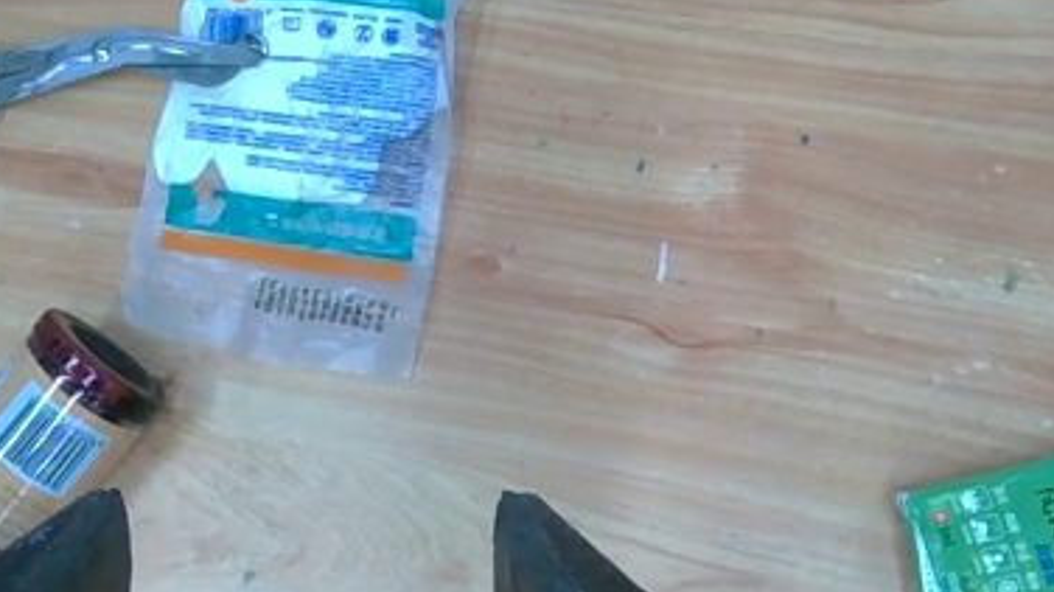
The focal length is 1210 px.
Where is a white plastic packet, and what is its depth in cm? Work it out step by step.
Pixel: (295, 180)
Endpoints: (162, 128), (446, 176)
Apparent span = √((446 − 162)² + (176 − 128)²) = 288 px
Real span ≈ 9.2 cm
Distance from the camera = focal length × real span ÷ apparent span = 1210 × 9.2 ÷ 288 = 38.7 cm
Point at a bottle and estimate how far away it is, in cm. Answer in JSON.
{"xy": [49, 427], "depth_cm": 33.5}
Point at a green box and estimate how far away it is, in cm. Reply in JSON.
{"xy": [1038, 531], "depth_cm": 29.6}
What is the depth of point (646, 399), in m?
0.340
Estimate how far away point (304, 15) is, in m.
0.361
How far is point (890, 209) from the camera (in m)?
0.332
